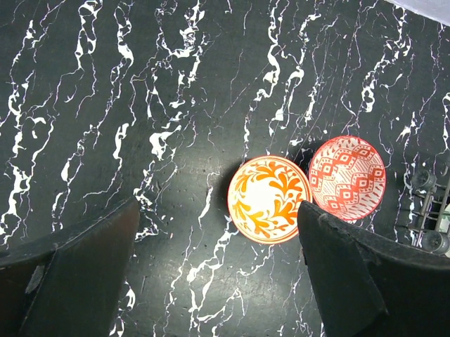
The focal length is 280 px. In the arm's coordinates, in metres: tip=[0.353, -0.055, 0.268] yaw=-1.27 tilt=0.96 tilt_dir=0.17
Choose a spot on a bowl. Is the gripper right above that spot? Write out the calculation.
Bowl: pixel (269, 186)
Going straight down, the gripper lands at: (186, 196)
Error right in the picture ≈ 0.118 m
Error up in the picture ≈ 0.016 m
Picture right, in the arm's axes = (cos(yaw), sin(yaw)) = (cos(-1.27), sin(-1.27)) = (0.296, -0.955)
Picture up, in the arm's axes = (-sin(yaw), cos(yaw)) = (0.955, 0.296)
Move = error right × picture right + error up × picture up = 0.118 × (0.296, -0.955) + 0.016 × (0.955, 0.296) = (0.050, -0.108) m
Goal = tip + move = (0.353, -0.055) + (0.050, -0.108) = (0.403, -0.163) m
Length of the move = √(0.050² + (-0.108)²) = 0.119 m
Lined up (within 0.02 m)? 0.119 ≥ 0.02, so no
